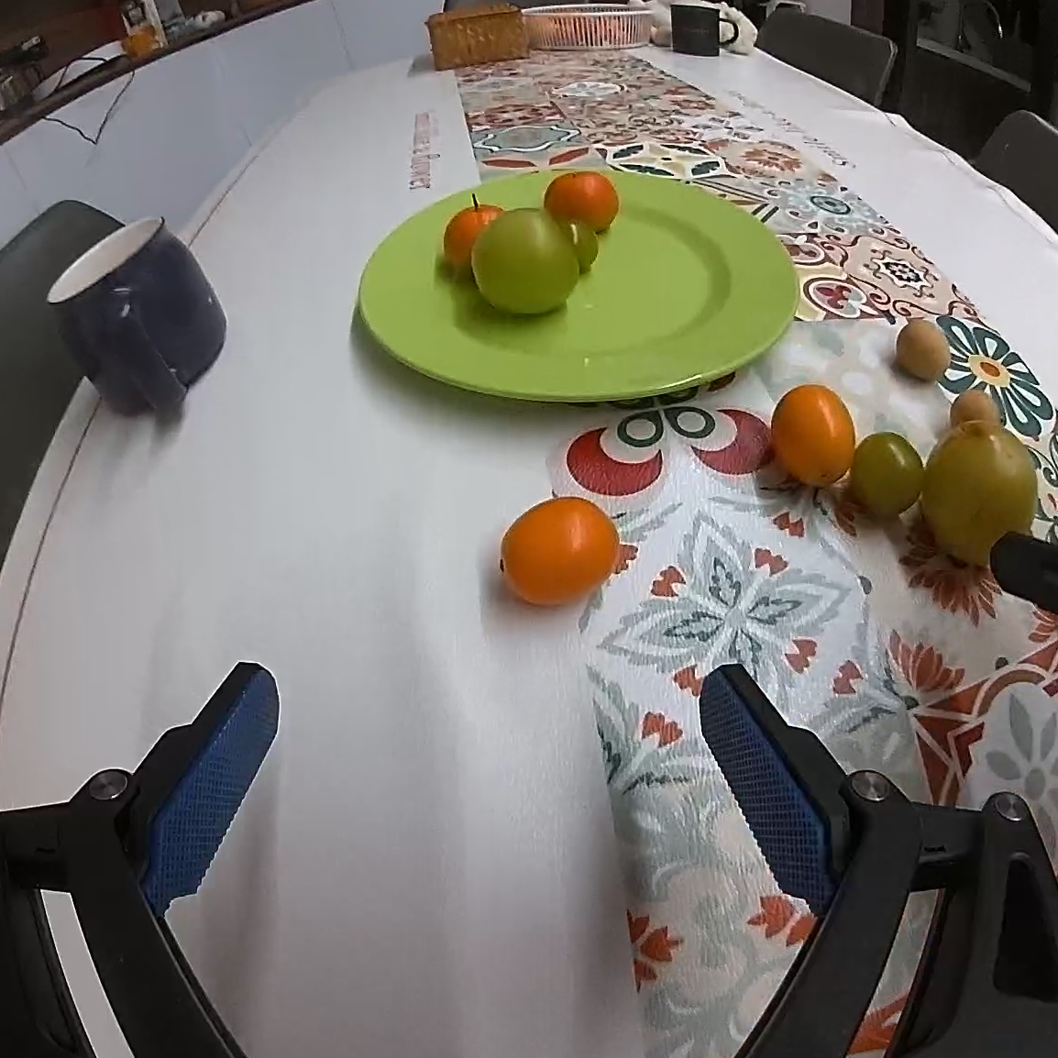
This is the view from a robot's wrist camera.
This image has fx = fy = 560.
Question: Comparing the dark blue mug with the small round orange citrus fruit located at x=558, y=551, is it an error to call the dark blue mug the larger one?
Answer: no

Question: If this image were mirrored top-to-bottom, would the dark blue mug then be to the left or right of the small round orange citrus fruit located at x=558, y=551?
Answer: left

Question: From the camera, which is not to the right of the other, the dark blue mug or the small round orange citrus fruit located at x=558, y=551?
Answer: the dark blue mug

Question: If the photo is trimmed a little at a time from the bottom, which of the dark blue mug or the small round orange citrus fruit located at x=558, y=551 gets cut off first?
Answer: the small round orange citrus fruit

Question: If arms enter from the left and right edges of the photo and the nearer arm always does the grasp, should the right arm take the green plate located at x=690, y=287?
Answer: yes

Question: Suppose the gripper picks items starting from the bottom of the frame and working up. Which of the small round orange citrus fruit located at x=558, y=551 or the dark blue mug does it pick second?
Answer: the dark blue mug

